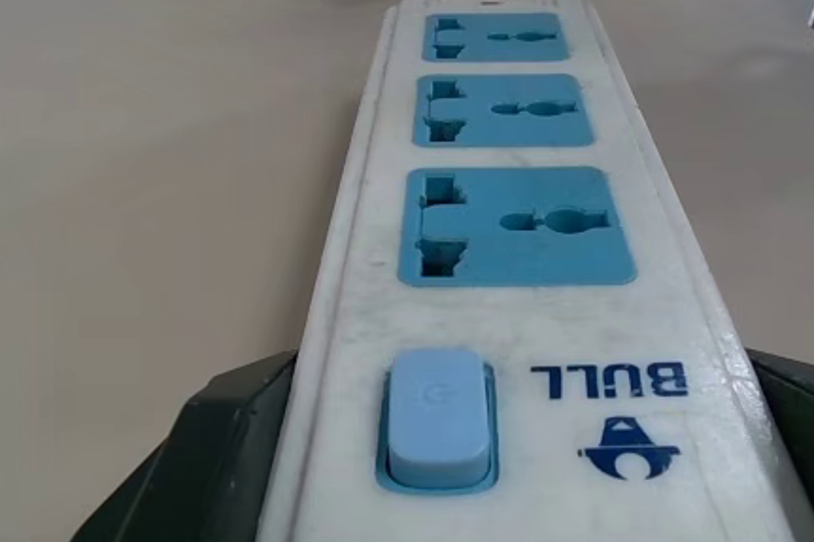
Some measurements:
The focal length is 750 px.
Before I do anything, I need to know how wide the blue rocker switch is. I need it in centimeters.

1.1 centimeters

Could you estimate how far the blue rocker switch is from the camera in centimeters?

8.0 centimeters

